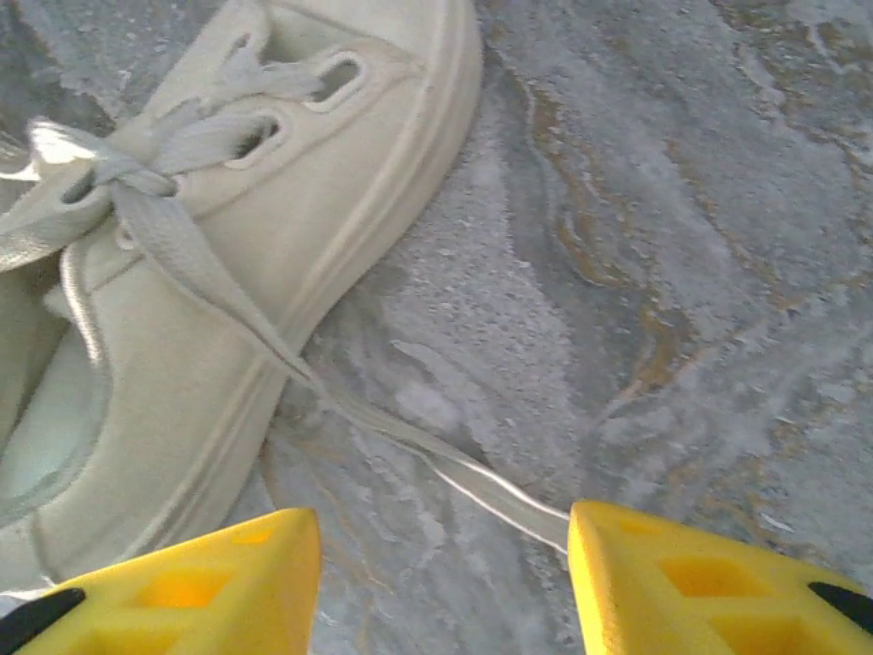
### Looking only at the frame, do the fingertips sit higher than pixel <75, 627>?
Yes.

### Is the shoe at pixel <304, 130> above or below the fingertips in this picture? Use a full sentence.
The shoe at pixel <304, 130> appears above the fingertips in the picture.

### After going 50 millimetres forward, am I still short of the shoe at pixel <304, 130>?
Yes

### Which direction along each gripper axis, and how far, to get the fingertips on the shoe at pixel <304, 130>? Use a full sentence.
It's 1.5 inches to the left, 2.3 inches up and 3.7 inches forward.

